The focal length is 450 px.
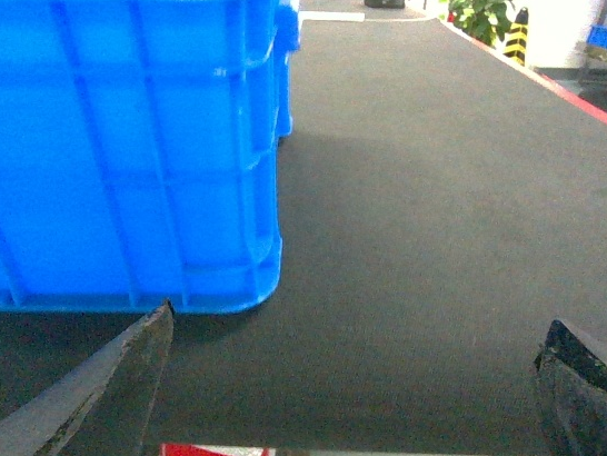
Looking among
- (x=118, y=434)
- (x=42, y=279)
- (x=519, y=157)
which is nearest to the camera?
(x=118, y=434)

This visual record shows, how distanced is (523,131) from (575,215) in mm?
207

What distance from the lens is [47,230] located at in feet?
0.732

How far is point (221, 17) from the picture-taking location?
17.0cm

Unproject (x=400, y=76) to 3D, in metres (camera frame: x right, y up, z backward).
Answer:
(0.168, 0.262, -0.761)

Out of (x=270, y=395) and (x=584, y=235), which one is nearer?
(x=270, y=395)

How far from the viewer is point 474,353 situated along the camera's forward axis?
23.9cm

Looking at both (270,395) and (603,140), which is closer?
(270,395)

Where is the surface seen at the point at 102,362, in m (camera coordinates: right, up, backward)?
(-0.036, -0.024, -0.080)

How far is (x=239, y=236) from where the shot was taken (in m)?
0.232

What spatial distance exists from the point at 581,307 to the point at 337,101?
0.440 metres

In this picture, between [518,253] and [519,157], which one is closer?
[518,253]

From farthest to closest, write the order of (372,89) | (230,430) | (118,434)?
(372,89)
(230,430)
(118,434)

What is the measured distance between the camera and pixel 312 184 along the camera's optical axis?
0.398 meters

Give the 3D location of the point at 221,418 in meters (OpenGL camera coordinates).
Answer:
(-0.040, -0.093, -0.217)

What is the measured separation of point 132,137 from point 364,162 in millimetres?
278

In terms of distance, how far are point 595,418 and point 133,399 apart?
84 millimetres

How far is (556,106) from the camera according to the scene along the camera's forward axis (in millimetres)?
623

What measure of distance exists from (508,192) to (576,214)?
55 millimetres

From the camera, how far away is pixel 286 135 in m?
0.486

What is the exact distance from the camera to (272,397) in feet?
0.730

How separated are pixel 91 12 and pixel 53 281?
148 millimetres

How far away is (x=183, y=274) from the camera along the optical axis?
0.785 ft
